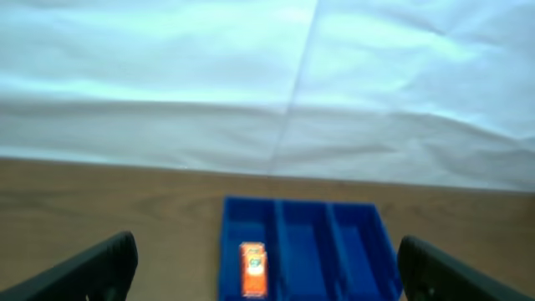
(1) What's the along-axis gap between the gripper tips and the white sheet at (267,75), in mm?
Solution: 388
